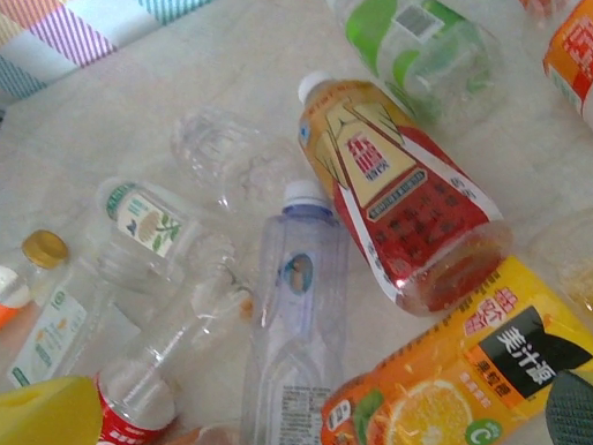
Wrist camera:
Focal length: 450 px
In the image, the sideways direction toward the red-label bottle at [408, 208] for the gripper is right.
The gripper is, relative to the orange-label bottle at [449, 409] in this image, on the left.
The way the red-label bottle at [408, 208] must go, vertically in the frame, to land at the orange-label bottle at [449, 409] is down.
